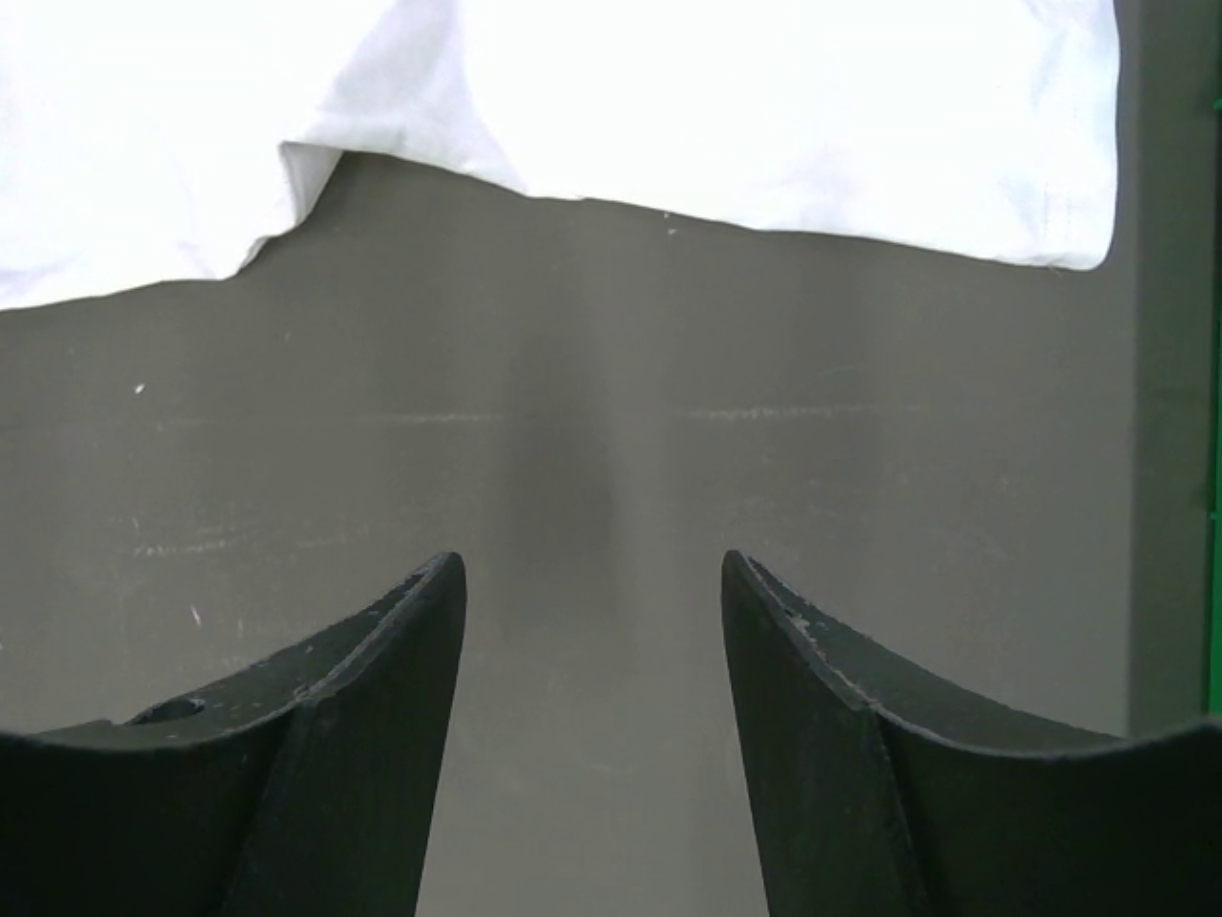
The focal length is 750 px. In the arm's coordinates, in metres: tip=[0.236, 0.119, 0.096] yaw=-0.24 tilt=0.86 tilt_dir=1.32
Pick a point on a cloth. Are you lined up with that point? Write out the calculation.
Cloth: at (176, 134)
Spot straight below the gripper: (592, 524)
Error right in the image ~ -0.124 m
Error up in the image ~ 0.116 m
Image right, in the arm's axes = (cos(yaw), sin(yaw)) = (cos(-0.24), sin(-0.24)) = (0.971, -0.238)
Image up, in the arm's axes = (-sin(yaw), cos(yaw)) = (0.238, 0.971)
Move = error right * image right + error up * image up = -0.124 * (0.971, -0.238) + 0.116 * (0.238, 0.971) = (-0.093, 0.142) m
New position = tip + move = (0.236, 0.119) + (-0.093, 0.142) = (0.143, 0.261) m
Distance to move = sqrt((-0.093)**2 + 0.142**2) = 0.170 m
Lined up (within 0.02 m)? 0.170 >= 0.02, so no
